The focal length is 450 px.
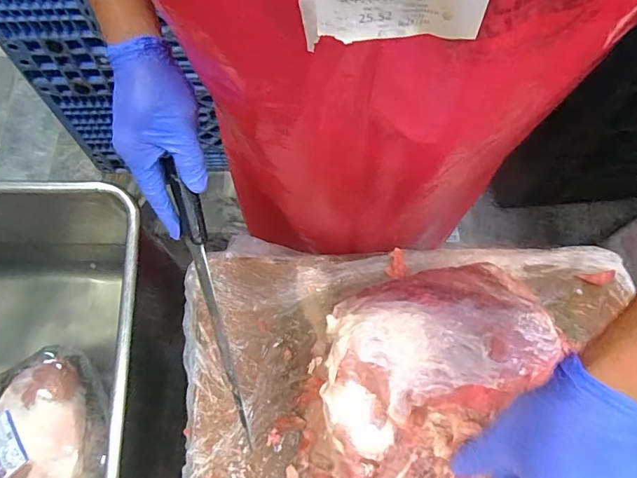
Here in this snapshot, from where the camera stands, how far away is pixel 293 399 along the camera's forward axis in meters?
0.55

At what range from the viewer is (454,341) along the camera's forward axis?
0.41 meters

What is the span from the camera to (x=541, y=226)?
1.45 meters

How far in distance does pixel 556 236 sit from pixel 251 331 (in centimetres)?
121.0

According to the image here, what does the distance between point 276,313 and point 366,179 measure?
255 millimetres

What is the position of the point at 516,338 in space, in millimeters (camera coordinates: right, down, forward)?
(173, 88, 412)

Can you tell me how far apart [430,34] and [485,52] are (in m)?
0.03

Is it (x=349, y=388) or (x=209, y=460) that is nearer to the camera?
(x=349, y=388)

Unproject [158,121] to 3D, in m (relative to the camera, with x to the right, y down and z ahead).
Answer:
(-0.135, -0.099, 0.367)

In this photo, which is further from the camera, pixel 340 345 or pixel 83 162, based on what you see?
pixel 83 162

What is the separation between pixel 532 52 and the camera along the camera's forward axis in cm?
24.6

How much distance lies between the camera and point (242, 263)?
59.5cm

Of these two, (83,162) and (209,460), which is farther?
(83,162)

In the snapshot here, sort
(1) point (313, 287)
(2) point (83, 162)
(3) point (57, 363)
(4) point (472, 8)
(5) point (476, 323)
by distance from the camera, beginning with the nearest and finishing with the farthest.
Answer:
1. (4) point (472, 8)
2. (5) point (476, 323)
3. (1) point (313, 287)
4. (3) point (57, 363)
5. (2) point (83, 162)

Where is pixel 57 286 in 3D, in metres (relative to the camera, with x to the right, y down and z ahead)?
(-0.632, 0.115, 1.036)

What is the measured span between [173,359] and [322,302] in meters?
0.53

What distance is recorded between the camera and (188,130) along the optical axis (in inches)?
14.86

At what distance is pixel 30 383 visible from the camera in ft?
2.66

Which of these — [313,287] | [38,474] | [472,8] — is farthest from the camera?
[38,474]

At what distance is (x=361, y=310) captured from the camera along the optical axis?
1.382 feet

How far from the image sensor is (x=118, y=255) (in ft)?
3.45

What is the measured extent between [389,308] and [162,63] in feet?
0.95

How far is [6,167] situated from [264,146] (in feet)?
4.55
